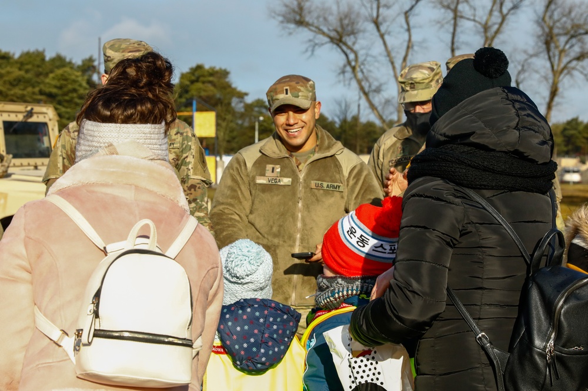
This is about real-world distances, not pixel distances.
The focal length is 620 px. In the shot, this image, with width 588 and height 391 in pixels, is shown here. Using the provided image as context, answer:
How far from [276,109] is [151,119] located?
2095mm

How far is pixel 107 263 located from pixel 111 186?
0.99ft

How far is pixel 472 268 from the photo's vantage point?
2062 millimetres

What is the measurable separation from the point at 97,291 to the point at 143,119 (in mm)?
604

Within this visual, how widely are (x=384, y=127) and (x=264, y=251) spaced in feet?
74.7

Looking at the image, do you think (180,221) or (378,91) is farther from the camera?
(378,91)

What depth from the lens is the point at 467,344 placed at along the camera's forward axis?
6.86 ft

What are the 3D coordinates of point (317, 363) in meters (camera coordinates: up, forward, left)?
(-0.75, 2.76, -0.10)

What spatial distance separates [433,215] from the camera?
1.99m

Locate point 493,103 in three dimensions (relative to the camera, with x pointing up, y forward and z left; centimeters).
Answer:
(32, 213, -69)

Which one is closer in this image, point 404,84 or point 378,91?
point 404,84

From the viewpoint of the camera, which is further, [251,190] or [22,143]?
[22,143]

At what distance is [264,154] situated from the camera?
4.02m

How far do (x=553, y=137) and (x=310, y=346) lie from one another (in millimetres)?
1341

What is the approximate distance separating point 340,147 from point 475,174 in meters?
2.09

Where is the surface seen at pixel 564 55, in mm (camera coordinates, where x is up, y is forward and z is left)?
(5084, 22531, -9816)

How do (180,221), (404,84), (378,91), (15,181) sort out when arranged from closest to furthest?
(180,221) < (404,84) < (15,181) < (378,91)

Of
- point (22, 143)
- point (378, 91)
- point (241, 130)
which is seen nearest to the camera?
point (22, 143)

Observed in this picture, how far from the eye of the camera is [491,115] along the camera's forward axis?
82.8 inches

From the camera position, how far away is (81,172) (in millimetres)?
1828

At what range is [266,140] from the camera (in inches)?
162

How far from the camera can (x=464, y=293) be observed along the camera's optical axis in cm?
208

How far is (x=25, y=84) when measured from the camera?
154ft
